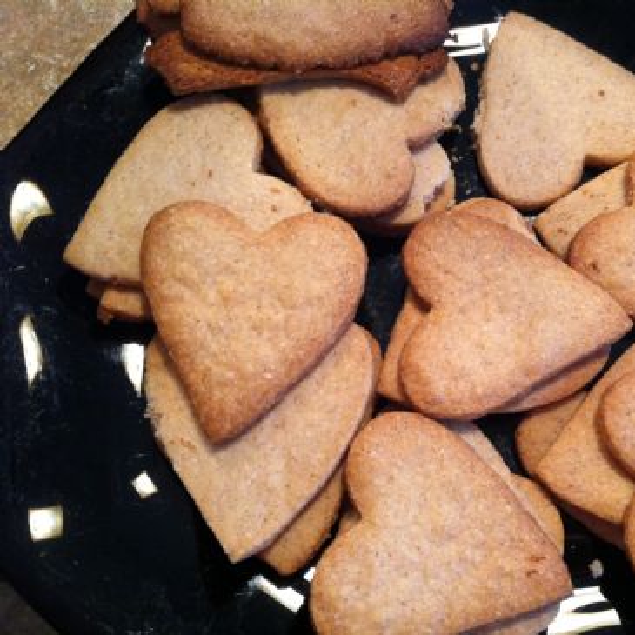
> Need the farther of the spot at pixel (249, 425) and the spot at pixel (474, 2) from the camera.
the spot at pixel (474, 2)
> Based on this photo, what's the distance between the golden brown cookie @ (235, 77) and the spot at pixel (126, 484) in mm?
120 mm
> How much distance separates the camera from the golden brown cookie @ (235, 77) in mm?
376 mm
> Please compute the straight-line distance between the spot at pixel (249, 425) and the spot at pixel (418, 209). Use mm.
83 mm
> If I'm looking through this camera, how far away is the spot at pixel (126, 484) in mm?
368 mm
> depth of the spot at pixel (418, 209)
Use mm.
390 mm
